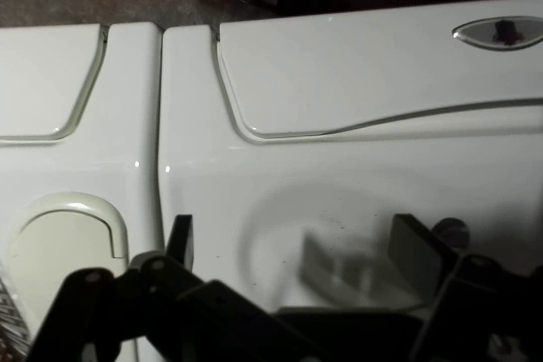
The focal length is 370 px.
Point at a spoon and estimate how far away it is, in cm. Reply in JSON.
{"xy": [451, 231], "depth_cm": 34.3}
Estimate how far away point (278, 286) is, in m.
0.394
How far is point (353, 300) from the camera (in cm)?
38.8
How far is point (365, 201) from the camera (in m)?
0.361
